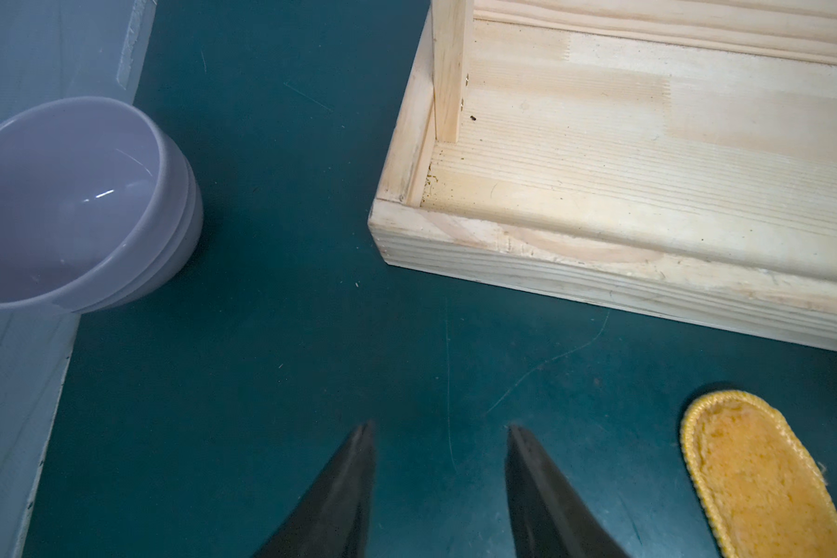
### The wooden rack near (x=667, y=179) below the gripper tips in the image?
no

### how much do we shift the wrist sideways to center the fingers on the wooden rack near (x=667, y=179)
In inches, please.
6.3 to the right

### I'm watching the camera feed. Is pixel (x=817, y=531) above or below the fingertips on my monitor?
below

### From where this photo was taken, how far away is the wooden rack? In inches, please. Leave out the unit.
8.7

